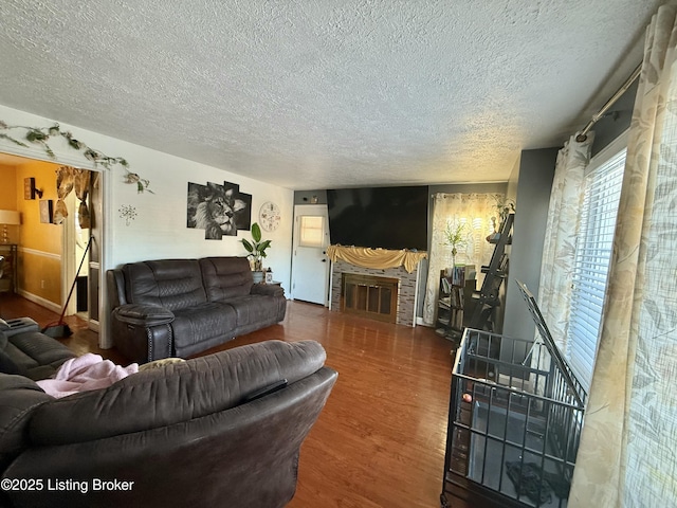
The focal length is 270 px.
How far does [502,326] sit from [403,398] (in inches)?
48.9

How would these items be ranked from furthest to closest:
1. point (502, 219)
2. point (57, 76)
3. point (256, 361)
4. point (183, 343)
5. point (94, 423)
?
point (502, 219) → point (183, 343) → point (57, 76) → point (256, 361) → point (94, 423)

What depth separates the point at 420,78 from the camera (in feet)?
4.87

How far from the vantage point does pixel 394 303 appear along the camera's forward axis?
462 cm

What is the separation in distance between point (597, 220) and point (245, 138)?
2.96 m

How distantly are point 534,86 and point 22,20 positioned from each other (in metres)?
2.56

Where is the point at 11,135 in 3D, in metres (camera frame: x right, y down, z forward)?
(-2.79, -1.00, 2.28)

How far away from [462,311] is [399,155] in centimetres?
224

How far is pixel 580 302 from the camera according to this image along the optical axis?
6.33ft

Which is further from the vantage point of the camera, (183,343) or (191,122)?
(183,343)

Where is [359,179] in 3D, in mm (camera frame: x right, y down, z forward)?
(330, -1192, 4270)

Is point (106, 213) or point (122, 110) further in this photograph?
point (106, 213)

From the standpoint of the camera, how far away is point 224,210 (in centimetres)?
428

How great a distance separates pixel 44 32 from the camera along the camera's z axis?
128 cm

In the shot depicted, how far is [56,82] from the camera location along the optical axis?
1.75 metres

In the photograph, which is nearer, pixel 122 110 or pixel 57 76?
pixel 57 76

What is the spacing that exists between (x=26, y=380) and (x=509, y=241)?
3.57m

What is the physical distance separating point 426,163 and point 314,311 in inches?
126

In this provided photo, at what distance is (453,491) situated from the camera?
4.82 feet

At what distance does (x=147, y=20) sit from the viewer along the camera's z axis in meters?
1.17

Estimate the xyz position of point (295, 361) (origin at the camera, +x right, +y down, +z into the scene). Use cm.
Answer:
(-18, 44, 109)

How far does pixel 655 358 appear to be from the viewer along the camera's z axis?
78 centimetres

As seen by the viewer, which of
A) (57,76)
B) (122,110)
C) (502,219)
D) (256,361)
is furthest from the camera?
(502,219)
